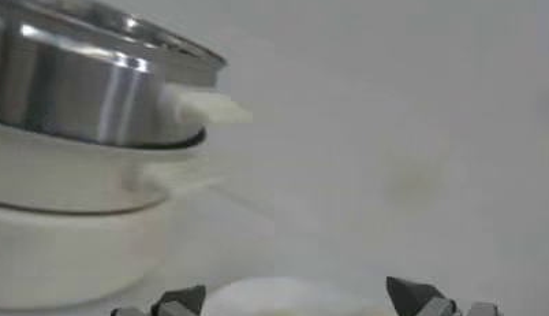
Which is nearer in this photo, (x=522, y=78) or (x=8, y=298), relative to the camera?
(x=8, y=298)

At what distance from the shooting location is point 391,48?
2.078 feet

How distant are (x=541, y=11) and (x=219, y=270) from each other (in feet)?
1.693

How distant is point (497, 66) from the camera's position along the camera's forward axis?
0.602 m

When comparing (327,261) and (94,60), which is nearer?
(94,60)

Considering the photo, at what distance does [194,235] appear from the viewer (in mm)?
555

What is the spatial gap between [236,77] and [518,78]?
0.391 metres

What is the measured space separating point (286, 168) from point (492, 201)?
0.975 ft

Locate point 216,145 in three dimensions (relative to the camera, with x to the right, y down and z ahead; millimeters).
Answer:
(-90, -18, 711)

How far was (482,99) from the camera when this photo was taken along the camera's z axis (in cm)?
61.2

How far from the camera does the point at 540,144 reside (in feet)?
1.975

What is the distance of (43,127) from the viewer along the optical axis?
0.283m

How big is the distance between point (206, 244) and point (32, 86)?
0.318m

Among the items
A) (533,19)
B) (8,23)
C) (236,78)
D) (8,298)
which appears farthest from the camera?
(236,78)

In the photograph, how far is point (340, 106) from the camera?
0.659 m

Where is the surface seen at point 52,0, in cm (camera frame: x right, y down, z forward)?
(-23.8, -16.8, 49.6)

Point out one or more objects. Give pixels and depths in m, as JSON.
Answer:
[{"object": "steamer", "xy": [17, 78], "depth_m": 0.267}]

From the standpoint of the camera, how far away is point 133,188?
0.342 metres
